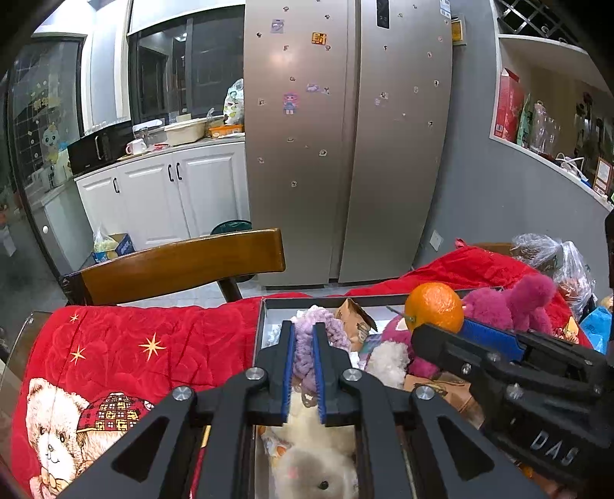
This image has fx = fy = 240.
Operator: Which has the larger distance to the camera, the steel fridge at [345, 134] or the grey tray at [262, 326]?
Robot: The steel fridge
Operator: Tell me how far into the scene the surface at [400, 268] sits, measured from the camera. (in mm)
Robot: About 1298 mm
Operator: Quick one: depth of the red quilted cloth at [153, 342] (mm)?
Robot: About 212 mm
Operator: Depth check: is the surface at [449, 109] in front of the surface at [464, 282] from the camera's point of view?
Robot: No
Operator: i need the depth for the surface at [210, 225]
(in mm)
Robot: About 1452 mm
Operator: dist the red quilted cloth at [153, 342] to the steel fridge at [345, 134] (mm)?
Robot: About 930 mm
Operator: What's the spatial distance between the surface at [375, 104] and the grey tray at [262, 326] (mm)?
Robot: About 936 mm
